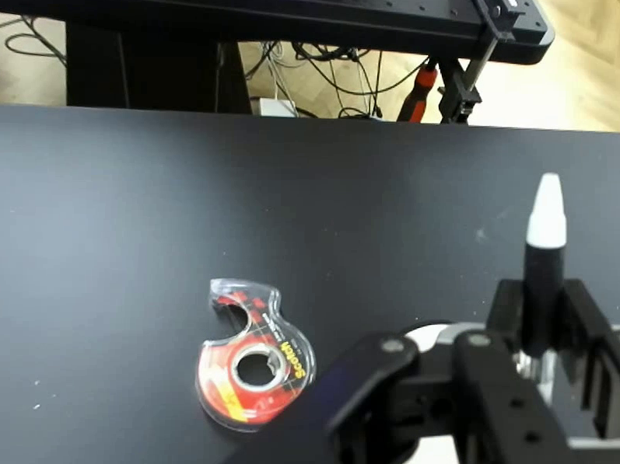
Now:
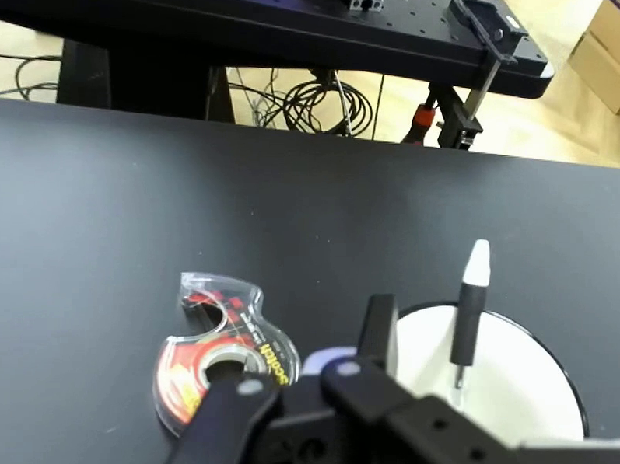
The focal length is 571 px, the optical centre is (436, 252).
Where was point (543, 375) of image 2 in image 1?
hidden
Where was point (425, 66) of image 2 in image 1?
[424, 42]
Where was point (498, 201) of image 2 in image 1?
[493, 179]
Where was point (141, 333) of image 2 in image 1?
[179, 332]
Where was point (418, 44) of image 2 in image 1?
[418, 22]
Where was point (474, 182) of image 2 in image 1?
[471, 158]
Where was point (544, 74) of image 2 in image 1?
[542, 42]
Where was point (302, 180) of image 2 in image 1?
[310, 171]
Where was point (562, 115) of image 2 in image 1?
[577, 22]
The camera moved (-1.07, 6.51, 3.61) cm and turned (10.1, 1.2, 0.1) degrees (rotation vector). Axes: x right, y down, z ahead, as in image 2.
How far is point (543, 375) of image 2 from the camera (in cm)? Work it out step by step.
Same point in image 1: hidden, so can't triangulate
Depth ≈ 23.4 cm
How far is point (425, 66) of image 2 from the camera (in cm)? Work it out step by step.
Same point in image 1: (424, 42)
Lens distortion: small
Without the rotation = (424, 42) rotated by (-10.1, -1.2, -0.1) degrees = (413, 150)
Parallax in y = 150 − 66 = 84 px
Pixels from centre = 150 − 252 = -102 px
Depth = (focal length × move down − pixels from centre × move ahead) / parallax = (571 × 6.51 − (-102) × 3.61) / 84 = (3717.21 − (-368.22)) / 84 = 4085.43 / 84 = 48.6 cm
